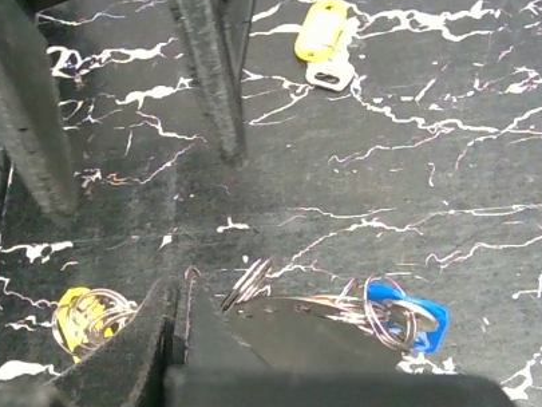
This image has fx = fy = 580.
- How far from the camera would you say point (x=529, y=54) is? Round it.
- About 32 centimeters
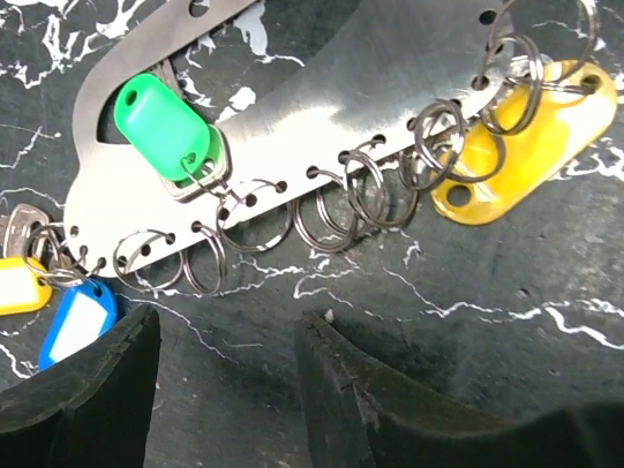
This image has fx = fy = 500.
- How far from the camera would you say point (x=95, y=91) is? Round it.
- About 17 centimeters
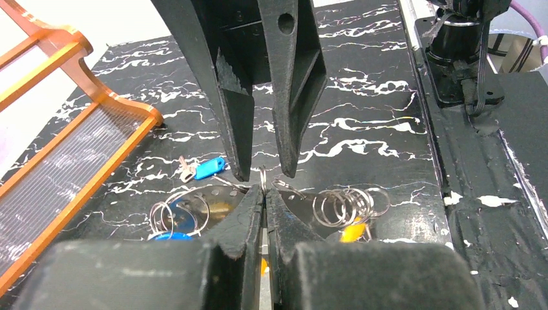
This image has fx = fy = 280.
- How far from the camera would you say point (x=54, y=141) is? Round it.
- About 49 centimeters
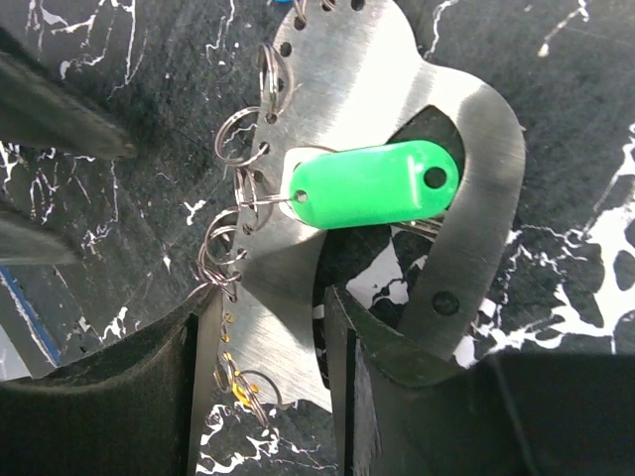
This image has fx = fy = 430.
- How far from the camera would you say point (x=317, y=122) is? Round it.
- About 13 centimeters
